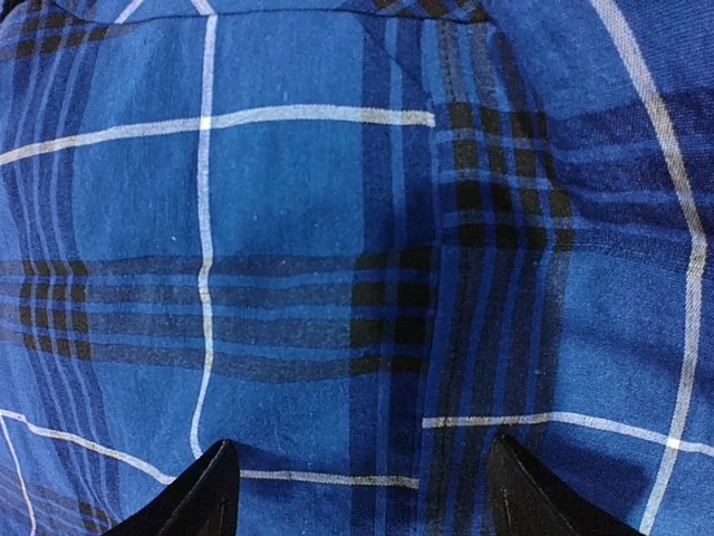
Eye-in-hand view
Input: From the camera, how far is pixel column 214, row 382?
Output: Pixel column 214, row 382 sits about 0.097 meters away.
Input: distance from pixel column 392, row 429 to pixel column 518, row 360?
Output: 0.038 meters or so.
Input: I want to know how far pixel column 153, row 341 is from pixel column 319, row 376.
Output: Around 0.051 meters, point to point.
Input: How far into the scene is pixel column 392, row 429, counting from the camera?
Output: About 0.096 meters from the camera.
